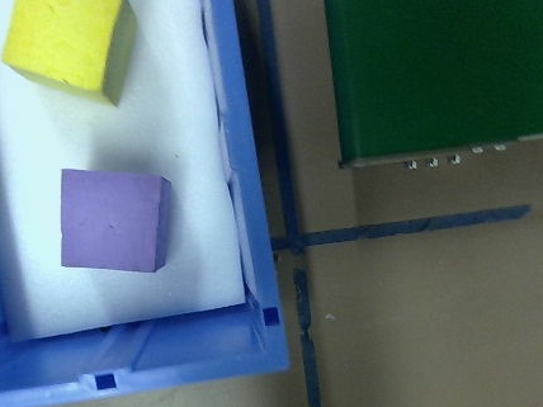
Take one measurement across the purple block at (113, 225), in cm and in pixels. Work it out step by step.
Physical span ≈ 6.0 cm
Edge pixels: (111, 269), (117, 171)
Span in pixels = sqrt((117 - 111)^2 + (269 - 171)^2) = 98 px
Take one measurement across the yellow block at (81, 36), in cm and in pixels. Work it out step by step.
Physical span ≈ 7.7 cm
Edge pixels: (10, 21), (131, 47)
Span in pixels = sqrt((131 - 10)^2 + (47 - 21)^2) = 124 px
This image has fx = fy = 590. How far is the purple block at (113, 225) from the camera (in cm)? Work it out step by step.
Depth = focal length * physical span / span in pixels = 590 * 6.0 / 98 = 36.1 cm
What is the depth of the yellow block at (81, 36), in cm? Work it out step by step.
Depth = focal length * physical span / span in pixels = 590 * 7.7 / 124 = 36.6 cm
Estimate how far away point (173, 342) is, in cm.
37.3
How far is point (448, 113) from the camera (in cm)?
37.8
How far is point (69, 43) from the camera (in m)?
0.348
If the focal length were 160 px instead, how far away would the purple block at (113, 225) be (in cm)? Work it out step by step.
Depth = focal length * physical span / span in pixels = 160 * 6.0 / 98 = 9.8 cm
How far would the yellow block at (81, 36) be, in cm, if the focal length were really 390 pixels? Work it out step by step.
Depth = focal length * physical span / span in pixels = 390 * 7.7 / 124 = 24.2 cm
